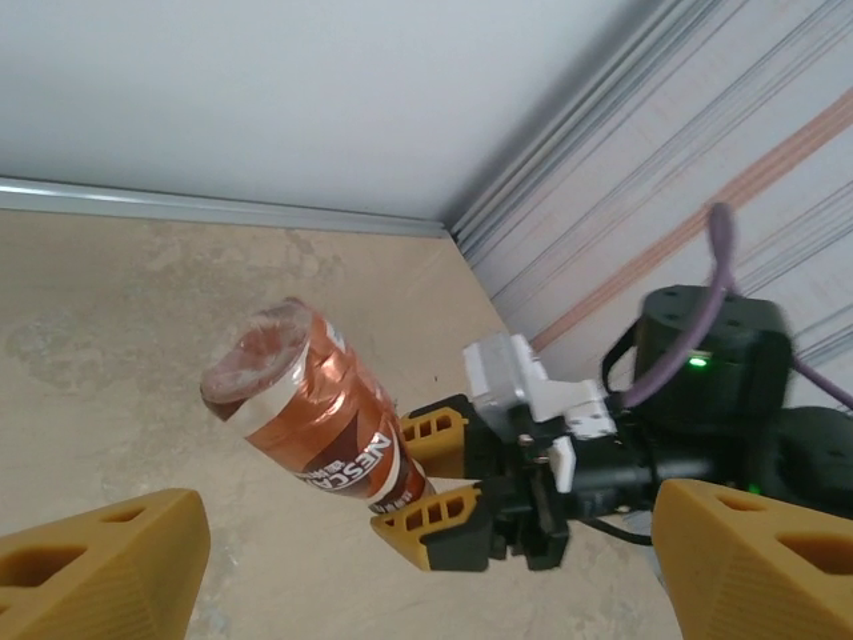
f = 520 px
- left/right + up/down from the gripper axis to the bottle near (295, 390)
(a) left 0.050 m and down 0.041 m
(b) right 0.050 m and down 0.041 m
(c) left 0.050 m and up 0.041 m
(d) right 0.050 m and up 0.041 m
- (a)
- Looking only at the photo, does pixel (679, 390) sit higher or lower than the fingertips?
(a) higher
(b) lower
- (a)
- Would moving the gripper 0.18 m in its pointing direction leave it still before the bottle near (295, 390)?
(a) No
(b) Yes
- (a)
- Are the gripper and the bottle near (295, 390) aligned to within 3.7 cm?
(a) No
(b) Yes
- (a)
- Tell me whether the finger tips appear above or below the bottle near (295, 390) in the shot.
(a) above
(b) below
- (b)
